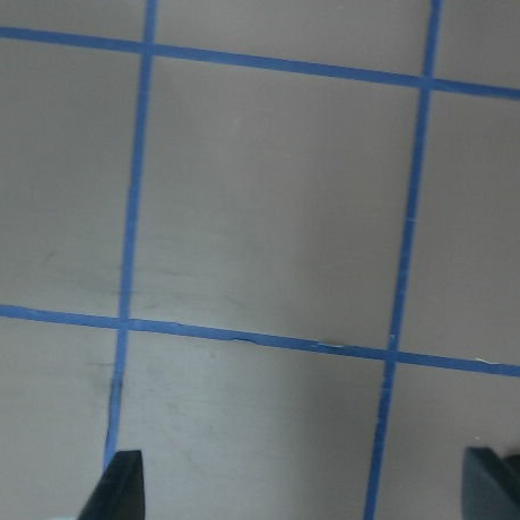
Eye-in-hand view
<question>how much further forward from the gripper tips to the blue tape grid near (427, 84)
Reply in plain English.</question>
<answer>Approximately 309 millimetres.</answer>
<question>What is the lateral distance, with direction, from the gripper tips to the blue tape grid near (427, 84)? Reply in plain English.</question>
<answer>About 133 millimetres to the right, I think.</answer>
<question>Gripper-frame vertical error to the blue tape grid near (427, 84)? Reply in plain English.</question>
<answer>188 millimetres up in the wrist view.</answer>
